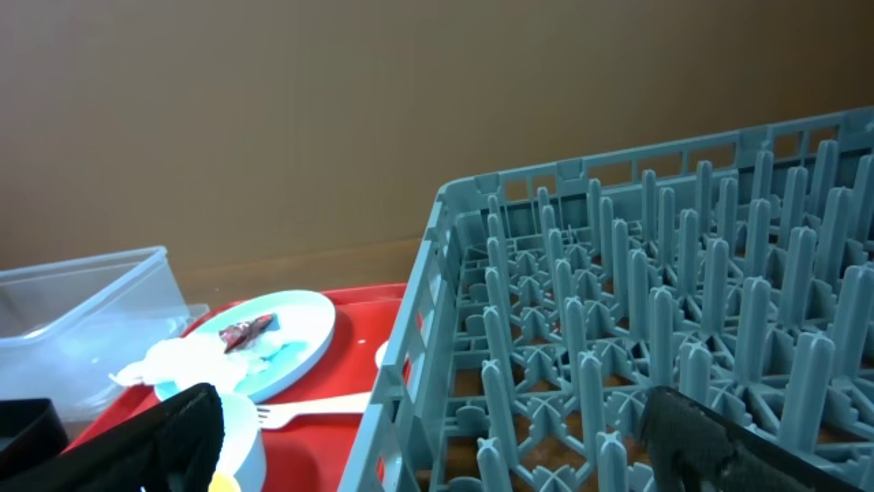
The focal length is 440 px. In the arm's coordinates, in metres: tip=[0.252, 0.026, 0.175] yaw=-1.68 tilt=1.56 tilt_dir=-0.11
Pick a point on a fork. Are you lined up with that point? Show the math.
Fork: pixel (314, 405)
Going straight down, the gripper lands: below the image
Error right in the image ~ -0.136 m
Error up in the image ~ 0.198 m
Image right, in the arm's axes = (cos(yaw), sin(yaw)) = (cos(-1.68), sin(-1.68)) = (-0.109, -0.994)
Image up, in the arm's axes = (-sin(yaw), cos(yaw)) = (0.994, -0.109)
Move = error right * image right + error up * image up = -0.136 * (-0.109, -0.994) + 0.198 * (0.994, -0.109) = (0.212, 0.114) m
New position = tip + move = (0.252, 0.026) + (0.212, 0.114) = (0.464, 0.140) m
Length of the move = sqrt(0.212**2 + 0.114**2) = 0.241 m
Lined up (within 0.02 m)? 0.241 >= 0.02, so no
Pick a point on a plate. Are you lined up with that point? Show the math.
Plate: pixel (273, 335)
Going straight down, the gripper lands: below the image
Error right in the image ~ -0.206 m
Error up in the image ~ 0.303 m
Image right, in the arm's axes = (cos(yaw), sin(yaw)) = (cos(-1.68), sin(-1.68)) = (-0.109, -0.994)
Image up, in the arm's axes = (-sin(yaw), cos(yaw)) = (0.994, -0.109)
Move = error right * image right + error up * image up = -0.206 * (-0.109, -0.994) + 0.303 * (0.994, -0.109) = (0.324, 0.172) m
New position = tip + move = (0.252, 0.026) + (0.324, 0.172) = (0.576, 0.198) m
Length of the move = sqrt(0.324**2 + 0.172**2) = 0.367 m
Lined up (within 0.02 m)? 0.367 >= 0.02, so no
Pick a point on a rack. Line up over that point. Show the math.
Rack: pixel (656, 315)
Going straight down, the gripper lands: below the image
Error right in the image ~ 0.116 m
Error up in the image ~ 0.159 m
Image right, in the arm's axes = (cos(yaw), sin(yaw)) = (cos(-1.68), sin(-1.68)) = (-0.109, -0.994)
Image up, in the arm's axes = (-sin(yaw), cos(yaw)) = (0.994, -0.109)
Move = error right * image right + error up * image up = 0.116 * (-0.109, -0.994) + 0.159 * (0.994, -0.109) = (0.145, -0.133) m
New position = tip + move = (0.252, 0.026) + (0.145, -0.133) = (0.397, -0.107) m
Length of the move = sqrt(0.145**2 + (-0.133)**2) = 0.197 m
Lined up before the move (within 0.02 m)? 0.197 >= 0.02, so no
